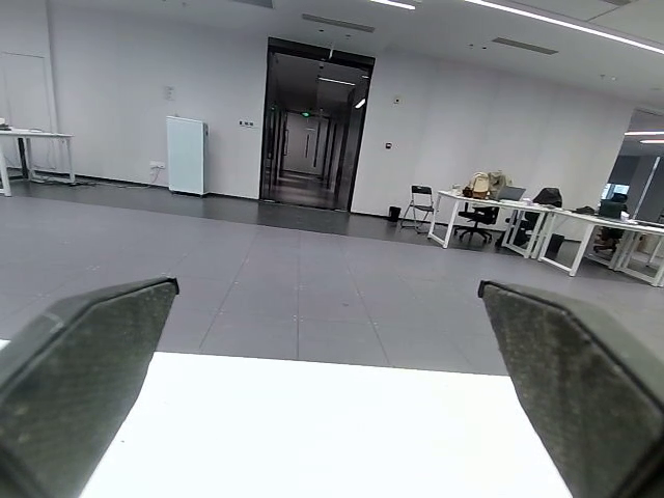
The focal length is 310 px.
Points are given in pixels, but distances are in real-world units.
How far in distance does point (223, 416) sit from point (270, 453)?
0.064 metres

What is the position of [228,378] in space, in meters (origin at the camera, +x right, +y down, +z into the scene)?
(-0.118, 0.130, 0.368)

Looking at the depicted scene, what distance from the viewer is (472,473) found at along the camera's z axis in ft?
0.970

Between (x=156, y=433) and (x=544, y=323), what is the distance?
332mm

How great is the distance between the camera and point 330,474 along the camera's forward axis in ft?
0.904

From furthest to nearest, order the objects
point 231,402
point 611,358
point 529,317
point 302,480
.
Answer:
point 231,402 → point 302,480 → point 529,317 → point 611,358

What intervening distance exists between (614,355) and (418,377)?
0.399 meters

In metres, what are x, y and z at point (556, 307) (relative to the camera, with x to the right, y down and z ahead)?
(0.047, 0.008, 0.065)

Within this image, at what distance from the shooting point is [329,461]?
28.8 cm

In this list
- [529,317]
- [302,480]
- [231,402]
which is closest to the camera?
[529,317]

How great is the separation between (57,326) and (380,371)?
40.3cm

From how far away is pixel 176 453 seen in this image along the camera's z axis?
273 mm

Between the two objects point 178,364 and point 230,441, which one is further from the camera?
point 178,364

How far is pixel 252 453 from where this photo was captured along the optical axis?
0.283m

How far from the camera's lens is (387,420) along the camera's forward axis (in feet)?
1.123

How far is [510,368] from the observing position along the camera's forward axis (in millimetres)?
80

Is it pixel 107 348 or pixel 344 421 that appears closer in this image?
pixel 107 348

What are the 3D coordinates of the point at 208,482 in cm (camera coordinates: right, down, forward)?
(-9.8, 17.4, 25.4)

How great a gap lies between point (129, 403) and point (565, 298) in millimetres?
101

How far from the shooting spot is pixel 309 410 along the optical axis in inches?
13.42

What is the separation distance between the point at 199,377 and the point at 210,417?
63 mm

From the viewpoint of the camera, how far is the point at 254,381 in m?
0.370
